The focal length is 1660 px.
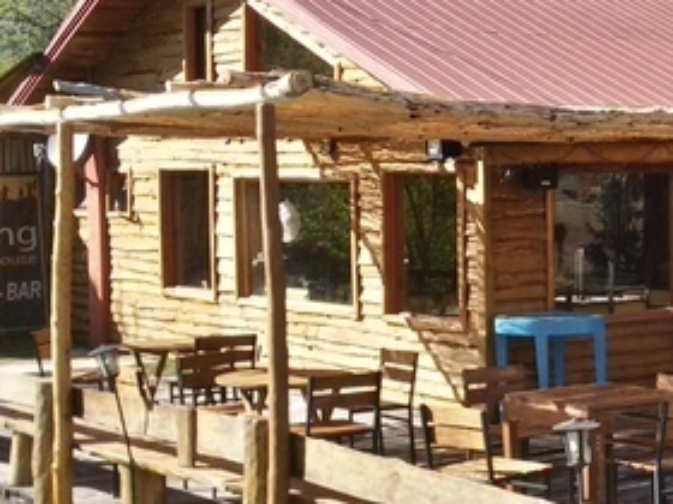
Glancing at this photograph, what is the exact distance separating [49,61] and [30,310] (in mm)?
3943

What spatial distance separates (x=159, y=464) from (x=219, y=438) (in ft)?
2.45

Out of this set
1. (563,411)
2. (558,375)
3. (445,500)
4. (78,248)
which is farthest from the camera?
(78,248)

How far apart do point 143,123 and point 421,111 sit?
262cm

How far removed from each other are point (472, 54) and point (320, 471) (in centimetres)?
654

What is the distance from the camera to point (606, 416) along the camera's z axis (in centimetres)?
936

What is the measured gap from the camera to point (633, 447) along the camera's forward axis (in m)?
9.86

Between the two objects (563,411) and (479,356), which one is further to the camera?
(479,356)

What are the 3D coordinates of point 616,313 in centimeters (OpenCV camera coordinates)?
(242, 53, 1424)

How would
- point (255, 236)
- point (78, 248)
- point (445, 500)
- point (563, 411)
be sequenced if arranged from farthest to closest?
point (78, 248) > point (255, 236) > point (563, 411) > point (445, 500)

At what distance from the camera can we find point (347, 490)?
8.06m

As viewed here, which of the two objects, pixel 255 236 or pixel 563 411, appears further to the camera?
pixel 255 236

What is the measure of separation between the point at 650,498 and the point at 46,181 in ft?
41.1

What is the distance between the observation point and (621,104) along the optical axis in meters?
13.7

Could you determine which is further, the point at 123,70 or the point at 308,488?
the point at 123,70

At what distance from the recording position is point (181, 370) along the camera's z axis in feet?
44.7

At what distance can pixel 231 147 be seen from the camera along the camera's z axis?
16.1 m

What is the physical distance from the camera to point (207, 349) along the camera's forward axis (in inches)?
525

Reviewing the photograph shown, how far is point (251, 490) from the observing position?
8360mm

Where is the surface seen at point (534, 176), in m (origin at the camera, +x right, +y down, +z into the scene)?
(1.59, -0.61, 13.24)

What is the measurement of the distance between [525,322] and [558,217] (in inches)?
52.4

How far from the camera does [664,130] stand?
1008cm

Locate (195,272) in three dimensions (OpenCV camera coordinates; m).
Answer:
(-1.44, 0.21, 17.32)
